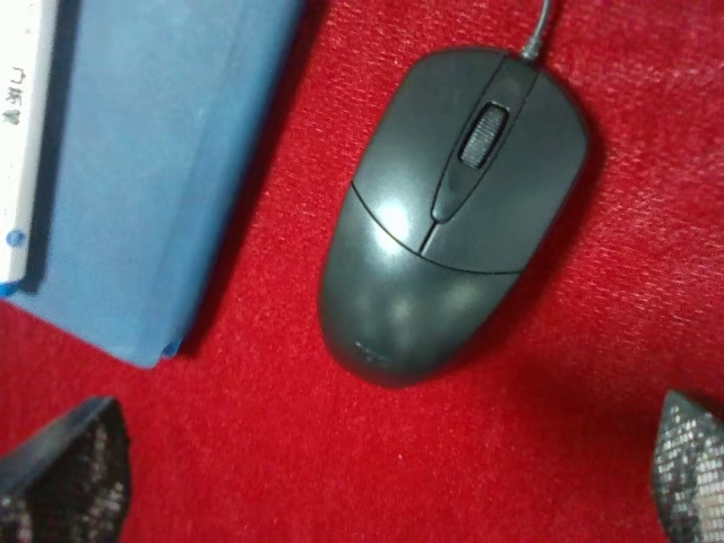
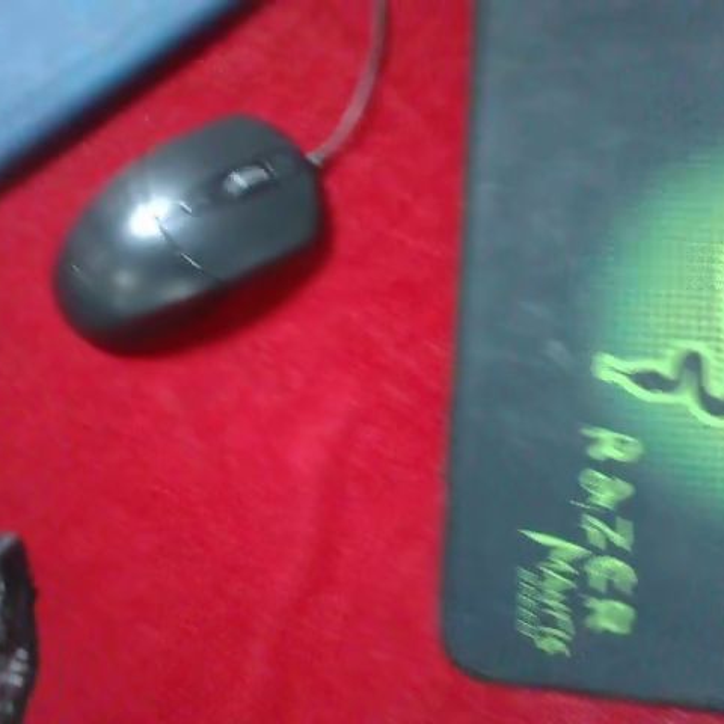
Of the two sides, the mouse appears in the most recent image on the left.
